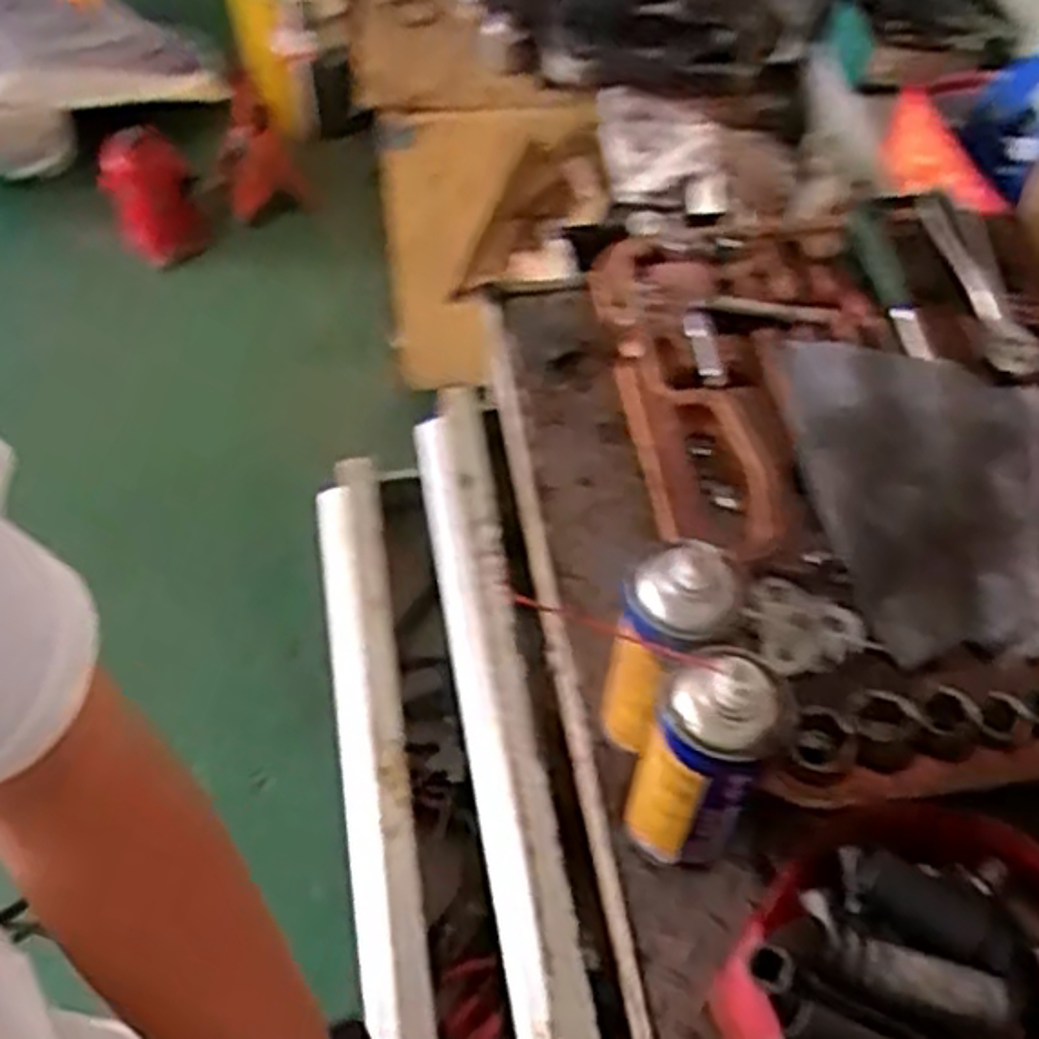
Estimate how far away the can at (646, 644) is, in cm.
66.1
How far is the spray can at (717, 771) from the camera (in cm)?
62.4
